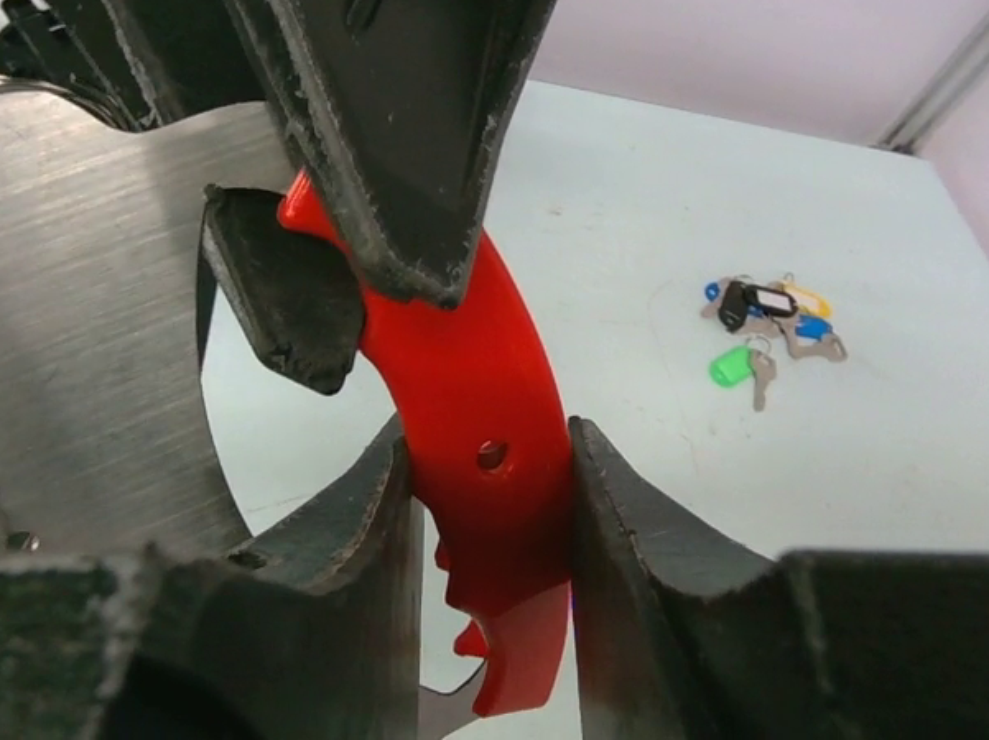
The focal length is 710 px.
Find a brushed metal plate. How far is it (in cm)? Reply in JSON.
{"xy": [15, 245], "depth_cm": 9.3}
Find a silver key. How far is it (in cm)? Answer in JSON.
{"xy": [761, 362], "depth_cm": 53.0}
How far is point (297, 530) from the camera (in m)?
0.08
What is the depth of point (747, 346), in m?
0.53
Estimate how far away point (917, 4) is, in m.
0.69
